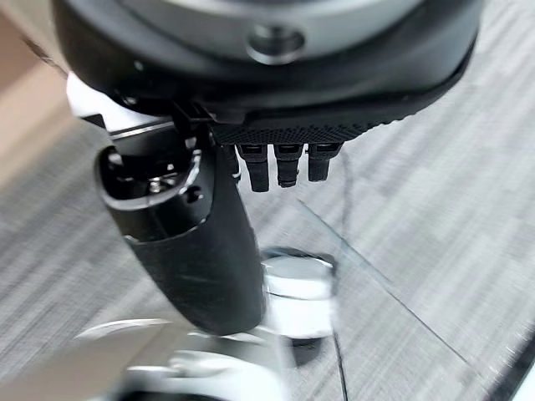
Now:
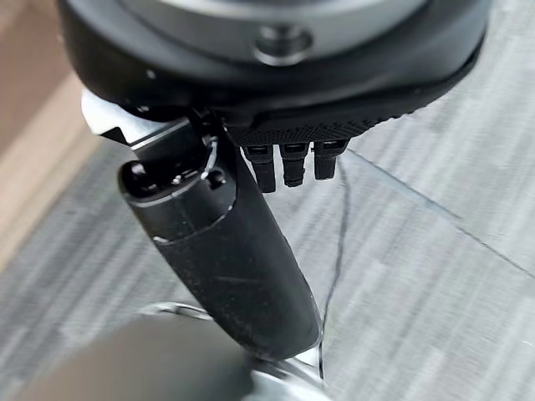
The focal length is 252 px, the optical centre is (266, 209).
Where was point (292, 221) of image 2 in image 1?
hidden
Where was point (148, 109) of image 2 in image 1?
on the gripper
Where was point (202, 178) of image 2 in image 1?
moved
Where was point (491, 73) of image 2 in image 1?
[431, 150]
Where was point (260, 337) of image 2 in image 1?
on the gripper
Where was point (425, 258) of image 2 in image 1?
[340, 318]
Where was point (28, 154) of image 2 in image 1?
out of view
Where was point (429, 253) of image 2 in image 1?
[344, 314]
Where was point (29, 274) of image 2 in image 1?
out of view
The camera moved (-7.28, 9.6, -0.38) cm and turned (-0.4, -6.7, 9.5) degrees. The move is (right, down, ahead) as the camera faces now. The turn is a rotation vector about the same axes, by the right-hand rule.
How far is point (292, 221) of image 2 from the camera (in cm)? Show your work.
Same point in image 1: hidden, so can't triangulate
Depth by eye ≈ 54.5 cm
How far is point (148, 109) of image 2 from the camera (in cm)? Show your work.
Same point in image 1: it moves with the camera, so can't triangulate
Depth by eye ≈ 5.7 cm
